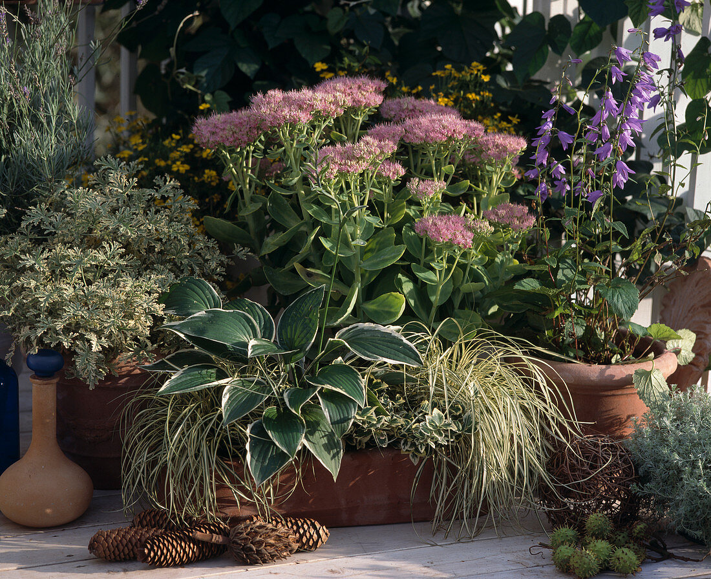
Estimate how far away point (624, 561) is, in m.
2.543
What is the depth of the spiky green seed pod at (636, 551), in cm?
258.2
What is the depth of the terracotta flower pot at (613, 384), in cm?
277.7
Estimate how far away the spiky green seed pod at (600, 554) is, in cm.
255.0
